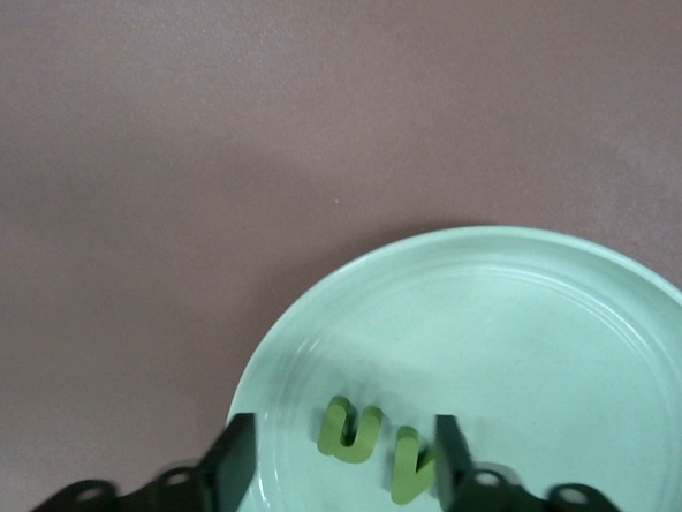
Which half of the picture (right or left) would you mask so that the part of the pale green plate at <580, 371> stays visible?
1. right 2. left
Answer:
2
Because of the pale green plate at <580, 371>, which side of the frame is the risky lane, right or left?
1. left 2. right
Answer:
2
